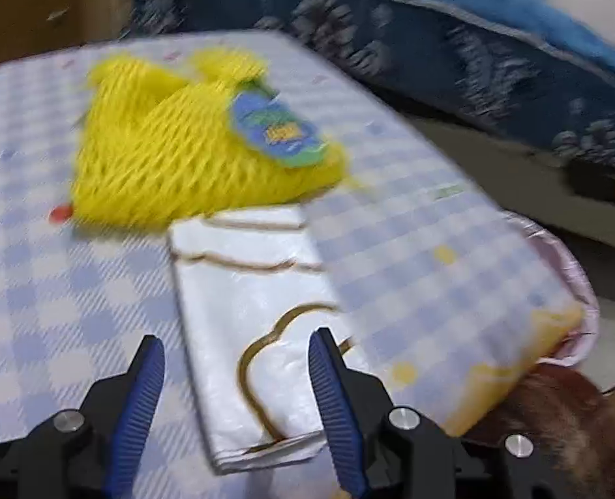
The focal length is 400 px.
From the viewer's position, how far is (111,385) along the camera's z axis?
0.083 metres

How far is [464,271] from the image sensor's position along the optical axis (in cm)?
23.6

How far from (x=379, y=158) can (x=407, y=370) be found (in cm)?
17.6

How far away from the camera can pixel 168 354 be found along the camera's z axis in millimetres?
159

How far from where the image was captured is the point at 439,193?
0.955 ft

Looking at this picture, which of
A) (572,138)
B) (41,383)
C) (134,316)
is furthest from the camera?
(572,138)

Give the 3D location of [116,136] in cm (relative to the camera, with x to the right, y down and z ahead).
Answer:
(-11.2, -6.8, 21.3)

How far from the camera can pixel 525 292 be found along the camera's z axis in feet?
0.779

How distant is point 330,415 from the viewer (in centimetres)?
9.5

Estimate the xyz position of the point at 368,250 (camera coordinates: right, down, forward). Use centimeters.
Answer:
(3.5, 0.1, 23.0)

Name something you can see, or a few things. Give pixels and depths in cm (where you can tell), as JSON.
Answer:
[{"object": "checked table", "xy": [9, 298], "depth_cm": 15.4}, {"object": "yellow foam net", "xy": [198, 148]}, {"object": "flat silver wrapper", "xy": [257, 317], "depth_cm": 17.1}]

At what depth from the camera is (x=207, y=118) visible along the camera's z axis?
0.228 metres

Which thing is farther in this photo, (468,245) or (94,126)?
(468,245)

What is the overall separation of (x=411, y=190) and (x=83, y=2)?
1.635 metres

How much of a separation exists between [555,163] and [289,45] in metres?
0.606

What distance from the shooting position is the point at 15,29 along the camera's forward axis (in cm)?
94.9

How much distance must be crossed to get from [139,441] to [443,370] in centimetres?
14.9

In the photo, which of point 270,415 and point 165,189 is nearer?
point 270,415
